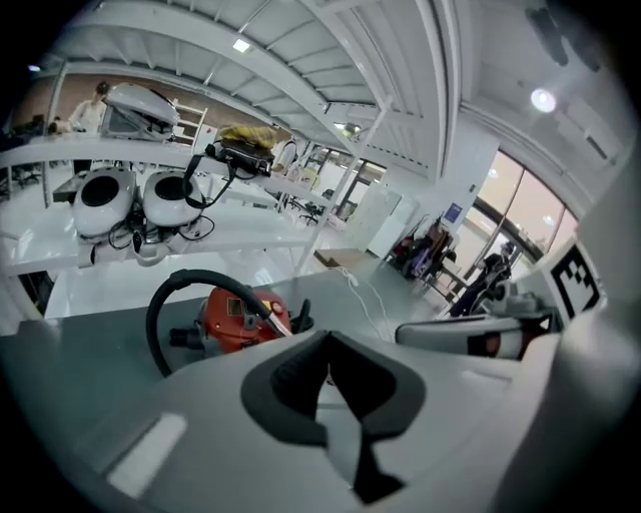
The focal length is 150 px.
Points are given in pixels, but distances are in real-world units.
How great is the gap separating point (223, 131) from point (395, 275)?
3352 mm

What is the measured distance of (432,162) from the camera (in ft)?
7.990

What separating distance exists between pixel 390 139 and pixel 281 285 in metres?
4.089

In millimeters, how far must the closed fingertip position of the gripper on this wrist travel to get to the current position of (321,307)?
1115

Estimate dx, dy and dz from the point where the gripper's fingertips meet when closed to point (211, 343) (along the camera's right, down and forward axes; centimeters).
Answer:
(-29.2, 16.6, 19.3)

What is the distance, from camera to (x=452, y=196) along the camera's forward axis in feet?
9.776

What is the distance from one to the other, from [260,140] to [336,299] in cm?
127.1

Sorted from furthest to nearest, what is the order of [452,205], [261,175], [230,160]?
1. [452,205]
2. [261,175]
3. [230,160]

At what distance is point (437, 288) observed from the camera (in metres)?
3.156

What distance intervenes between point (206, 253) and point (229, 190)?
1.935ft

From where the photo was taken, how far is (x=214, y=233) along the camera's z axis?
713mm

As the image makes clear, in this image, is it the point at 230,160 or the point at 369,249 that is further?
the point at 369,249

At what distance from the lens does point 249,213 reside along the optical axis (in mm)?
1157

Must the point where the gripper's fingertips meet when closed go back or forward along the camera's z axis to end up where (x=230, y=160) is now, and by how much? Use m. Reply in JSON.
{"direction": "forward", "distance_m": 0.364}

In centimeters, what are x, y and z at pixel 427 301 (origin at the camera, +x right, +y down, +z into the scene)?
(203.5, 86.5, 258.3)

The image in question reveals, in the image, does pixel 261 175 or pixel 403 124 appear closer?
pixel 261 175

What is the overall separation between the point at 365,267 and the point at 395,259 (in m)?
1.487

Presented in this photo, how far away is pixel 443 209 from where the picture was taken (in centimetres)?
313.6

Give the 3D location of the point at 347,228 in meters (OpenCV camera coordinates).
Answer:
(0.652, -0.790, 4.147)

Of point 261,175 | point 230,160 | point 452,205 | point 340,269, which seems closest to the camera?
point 230,160

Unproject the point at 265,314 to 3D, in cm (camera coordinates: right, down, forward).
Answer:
(-14.9, 14.8, 36.5)

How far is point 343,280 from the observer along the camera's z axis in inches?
68.86

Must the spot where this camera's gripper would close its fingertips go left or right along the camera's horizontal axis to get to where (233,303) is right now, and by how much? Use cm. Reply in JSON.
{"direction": "left", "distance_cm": 26.7}

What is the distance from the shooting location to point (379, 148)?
12.587 ft

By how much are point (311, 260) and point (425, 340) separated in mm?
2255

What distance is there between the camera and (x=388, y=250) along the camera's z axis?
142.04 inches
